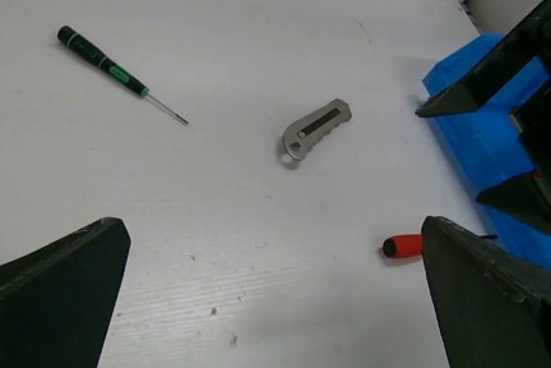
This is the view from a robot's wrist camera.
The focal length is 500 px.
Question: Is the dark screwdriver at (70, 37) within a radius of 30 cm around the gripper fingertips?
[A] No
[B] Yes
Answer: [A] No

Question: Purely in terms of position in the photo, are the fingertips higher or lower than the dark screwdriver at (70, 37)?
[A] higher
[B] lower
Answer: [B] lower

